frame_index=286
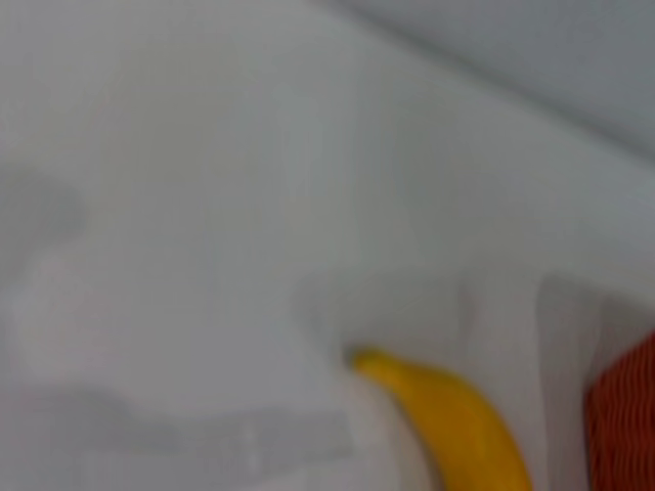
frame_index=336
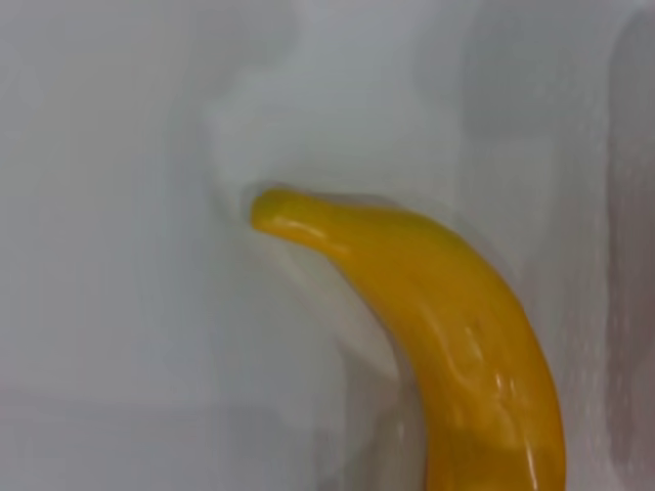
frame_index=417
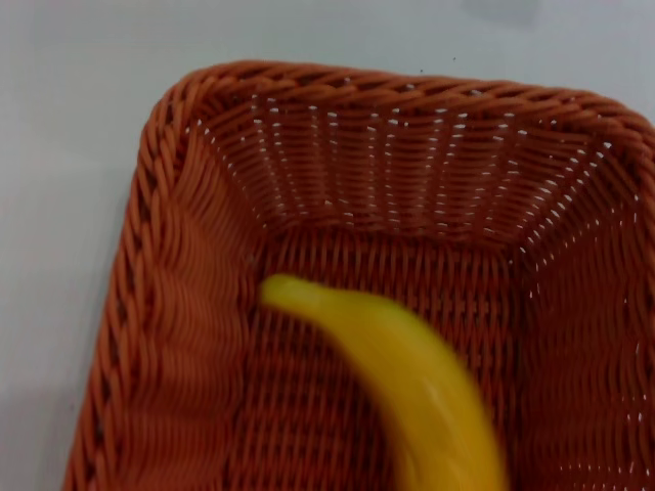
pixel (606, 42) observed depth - 348 millimetres
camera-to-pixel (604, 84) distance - 339 millimetres
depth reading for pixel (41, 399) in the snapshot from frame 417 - 304 millimetres
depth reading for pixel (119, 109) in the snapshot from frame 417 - 349 millimetres
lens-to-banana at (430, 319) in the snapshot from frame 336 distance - 173 millimetres
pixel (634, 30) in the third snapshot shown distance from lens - 351 millimetres
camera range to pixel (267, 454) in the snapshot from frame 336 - 187 millimetres
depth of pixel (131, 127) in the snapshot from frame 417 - 346 millimetres
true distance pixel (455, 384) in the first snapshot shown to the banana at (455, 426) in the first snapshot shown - 20 millimetres
